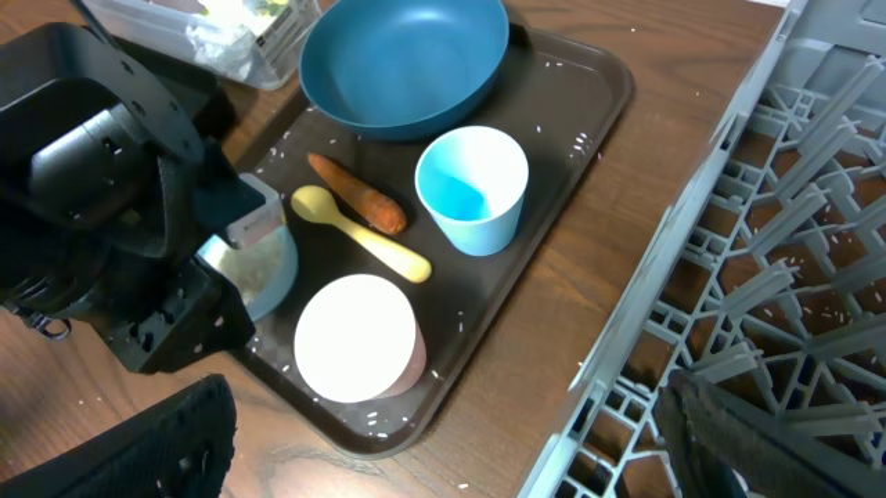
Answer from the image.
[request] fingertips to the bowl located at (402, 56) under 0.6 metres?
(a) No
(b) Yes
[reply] b
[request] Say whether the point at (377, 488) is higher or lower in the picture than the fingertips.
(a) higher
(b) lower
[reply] b
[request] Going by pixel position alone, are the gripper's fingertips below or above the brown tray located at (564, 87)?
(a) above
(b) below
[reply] b
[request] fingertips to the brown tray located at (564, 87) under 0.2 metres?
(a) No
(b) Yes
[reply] a
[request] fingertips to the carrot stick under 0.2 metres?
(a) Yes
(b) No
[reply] b
